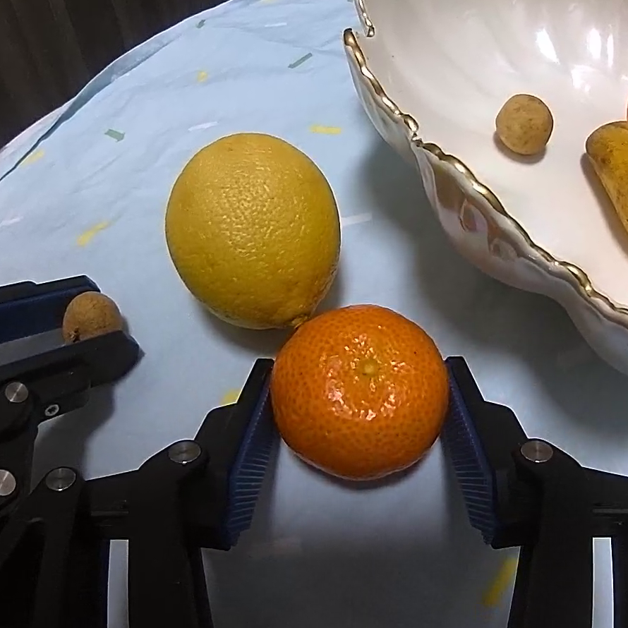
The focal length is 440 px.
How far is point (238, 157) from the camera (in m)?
0.12
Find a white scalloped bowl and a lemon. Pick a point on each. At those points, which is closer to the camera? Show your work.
White scalloped bowl: pixel (448, 44), depth: about 20.3 cm
Lemon: pixel (252, 222), depth: about 10.9 cm
Compare the depths: 10.9 < 20.3
Closer to the camera: lemon
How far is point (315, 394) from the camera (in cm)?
9.4
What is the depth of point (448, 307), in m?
0.14
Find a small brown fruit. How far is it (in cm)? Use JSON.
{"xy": [522, 120], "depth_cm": 16.5}
